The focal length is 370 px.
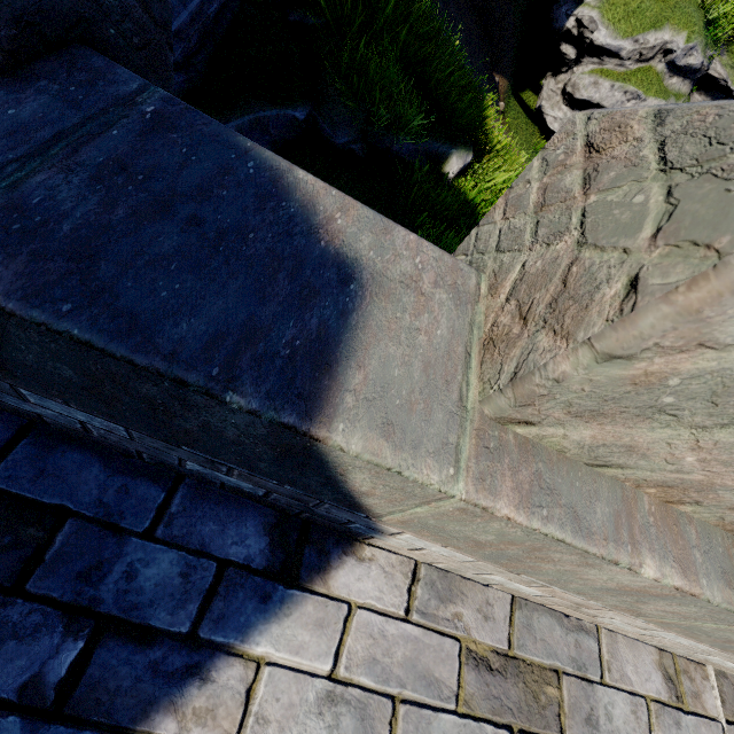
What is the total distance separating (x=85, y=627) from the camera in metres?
1.35

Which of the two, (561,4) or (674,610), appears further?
(561,4)

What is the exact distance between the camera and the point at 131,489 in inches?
61.9

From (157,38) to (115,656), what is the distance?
2.43 meters

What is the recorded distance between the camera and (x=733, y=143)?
0.72 meters

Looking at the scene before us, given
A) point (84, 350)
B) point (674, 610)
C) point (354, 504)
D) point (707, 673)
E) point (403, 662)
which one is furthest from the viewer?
point (707, 673)

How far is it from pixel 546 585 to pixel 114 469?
6.50ft

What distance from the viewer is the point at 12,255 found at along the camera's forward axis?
0.81 meters

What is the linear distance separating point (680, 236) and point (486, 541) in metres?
1.05

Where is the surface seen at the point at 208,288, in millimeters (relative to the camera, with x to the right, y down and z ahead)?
(-421, -208, 973)

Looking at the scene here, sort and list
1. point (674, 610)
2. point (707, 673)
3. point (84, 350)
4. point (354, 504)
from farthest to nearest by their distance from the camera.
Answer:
point (707, 673), point (674, 610), point (354, 504), point (84, 350)

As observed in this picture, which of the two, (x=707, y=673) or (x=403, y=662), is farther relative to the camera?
(x=707, y=673)

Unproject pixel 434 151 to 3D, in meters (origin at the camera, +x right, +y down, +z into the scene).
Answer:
(1.15, -3.68, 6.29)

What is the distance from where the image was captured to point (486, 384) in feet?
3.85

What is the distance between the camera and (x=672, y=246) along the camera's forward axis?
2.46 feet

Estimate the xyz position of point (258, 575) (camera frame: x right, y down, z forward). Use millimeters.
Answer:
(-483, 928, 1636)

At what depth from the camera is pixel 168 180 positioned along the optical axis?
1.08m

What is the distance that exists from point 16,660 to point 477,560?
67.4 inches

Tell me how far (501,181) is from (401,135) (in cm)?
203

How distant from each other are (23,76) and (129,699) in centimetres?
203

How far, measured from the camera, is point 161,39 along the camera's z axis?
154 centimetres

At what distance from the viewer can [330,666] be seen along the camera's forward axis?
1.57m

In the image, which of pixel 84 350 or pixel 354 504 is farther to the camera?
pixel 354 504
